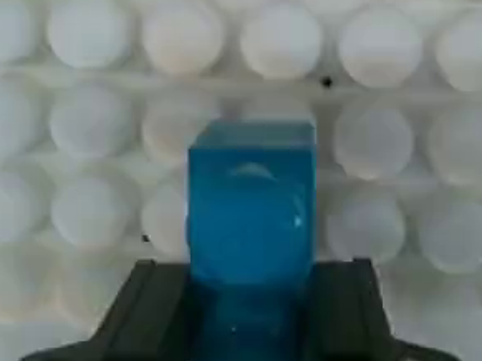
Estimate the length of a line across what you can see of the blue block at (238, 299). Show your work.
True size ≈ 2.3 cm
Endpoints: (196, 299), (305, 299)
Size in pixels = 305 − 196 = 109 px
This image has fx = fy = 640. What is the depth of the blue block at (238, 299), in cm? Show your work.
Depth = focal length × true size ÷ size in pixels = 640 × 2.3 ÷ 109 = 13.5 cm
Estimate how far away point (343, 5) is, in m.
0.210
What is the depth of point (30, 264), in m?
0.227
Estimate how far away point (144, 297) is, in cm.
12.6
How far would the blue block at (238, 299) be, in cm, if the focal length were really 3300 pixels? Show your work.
Depth = focal length × true size ÷ size in pixels = 3300 × 2.3 ÷ 109 = 69.6 cm
